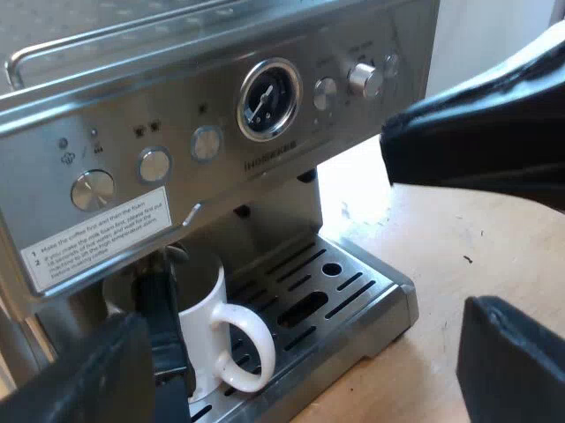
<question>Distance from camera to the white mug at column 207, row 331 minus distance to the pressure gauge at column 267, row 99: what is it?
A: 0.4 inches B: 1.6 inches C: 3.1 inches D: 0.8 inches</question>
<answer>C</answer>
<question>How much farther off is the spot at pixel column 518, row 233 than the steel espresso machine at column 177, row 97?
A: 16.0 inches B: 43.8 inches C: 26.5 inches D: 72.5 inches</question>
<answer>A</answer>
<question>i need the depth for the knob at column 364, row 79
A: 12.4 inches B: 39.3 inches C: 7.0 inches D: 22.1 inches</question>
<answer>A</answer>
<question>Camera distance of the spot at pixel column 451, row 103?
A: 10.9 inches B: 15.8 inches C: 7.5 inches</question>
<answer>C</answer>
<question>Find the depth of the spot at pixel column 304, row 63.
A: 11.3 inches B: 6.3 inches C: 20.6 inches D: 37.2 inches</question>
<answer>A</answer>
